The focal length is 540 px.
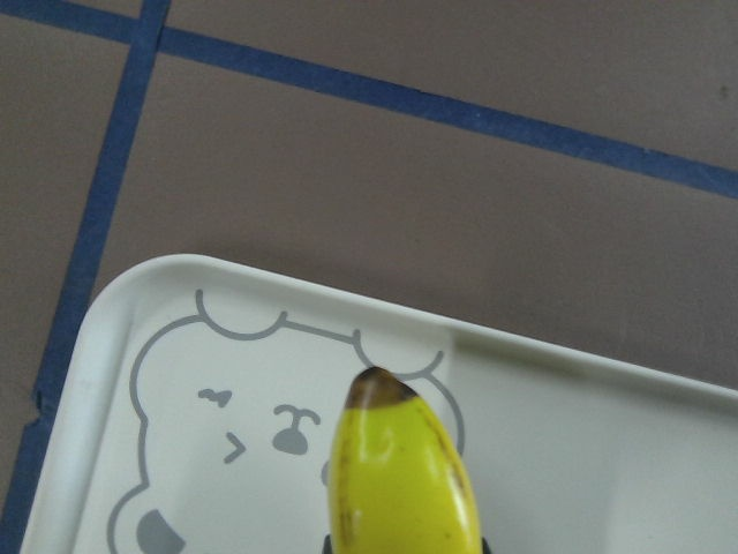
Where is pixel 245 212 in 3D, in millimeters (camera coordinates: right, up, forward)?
(-43, 23, 186)

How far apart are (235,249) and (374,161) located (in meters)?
0.057

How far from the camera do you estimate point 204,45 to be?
0.189 m

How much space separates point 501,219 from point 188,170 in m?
0.110

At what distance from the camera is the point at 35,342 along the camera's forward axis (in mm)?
182

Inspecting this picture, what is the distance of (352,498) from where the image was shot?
130mm

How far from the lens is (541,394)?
183mm

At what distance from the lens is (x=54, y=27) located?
18.8cm

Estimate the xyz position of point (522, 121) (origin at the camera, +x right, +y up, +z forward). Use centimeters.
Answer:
(5.4, 5.6, 19.0)

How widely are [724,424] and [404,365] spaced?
112mm

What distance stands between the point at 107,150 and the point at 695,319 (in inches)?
8.41

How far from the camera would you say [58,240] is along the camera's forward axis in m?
0.184

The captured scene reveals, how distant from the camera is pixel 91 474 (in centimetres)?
17.7

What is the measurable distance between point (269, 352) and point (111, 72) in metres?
0.113

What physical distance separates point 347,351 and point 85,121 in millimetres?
121

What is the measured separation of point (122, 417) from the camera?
17.9cm

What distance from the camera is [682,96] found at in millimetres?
192

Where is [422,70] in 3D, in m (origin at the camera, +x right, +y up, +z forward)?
(0.019, 0.074, 0.190)
